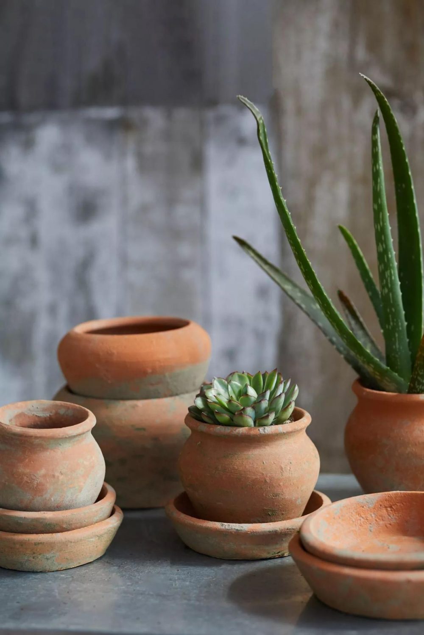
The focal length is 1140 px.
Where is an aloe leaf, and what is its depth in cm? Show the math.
Location: (312, 279)
Edges: (241, 96), (393, 391)
Span in pixels = √((393 − 241)² + (391 − 96)²) = 332 px
True span ≈ 31.0 cm
Depth = focal length × true span ÷ span in pixels = 1140 × 31.0 ÷ 332 = 106.4 cm
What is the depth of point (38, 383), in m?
1.497
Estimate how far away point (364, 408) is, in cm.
111.9
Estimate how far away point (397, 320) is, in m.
1.114
